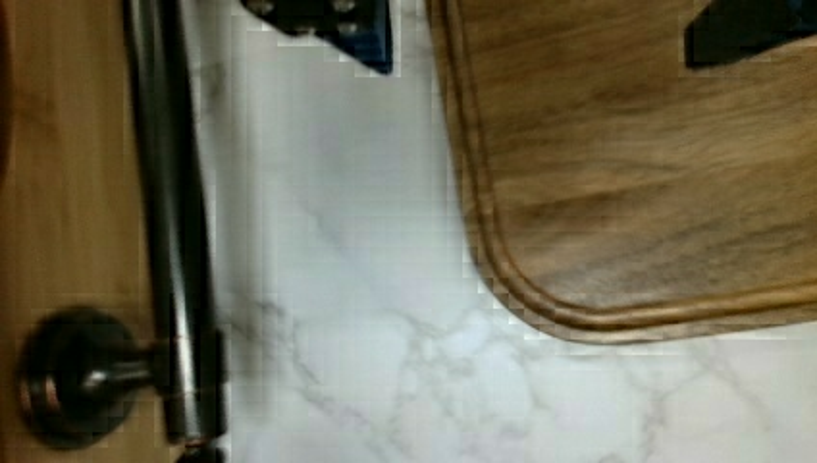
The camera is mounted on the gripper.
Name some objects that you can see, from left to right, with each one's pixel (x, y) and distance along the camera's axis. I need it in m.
dark metal towel bar: [81, 371], 0.200 m
wooden cutting board: [613, 190], 0.250 m

